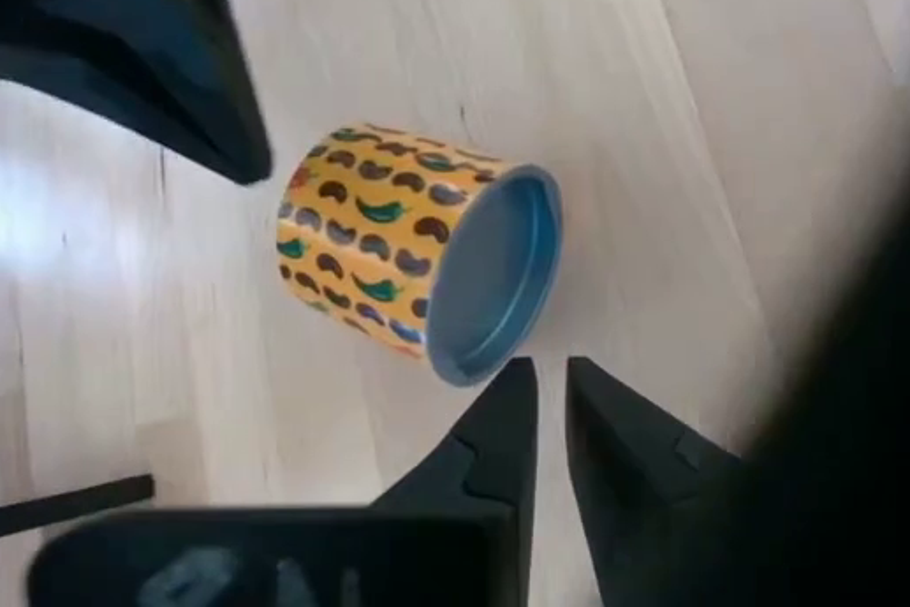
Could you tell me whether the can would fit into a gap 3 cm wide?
no
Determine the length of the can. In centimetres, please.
roughly 7.9 cm
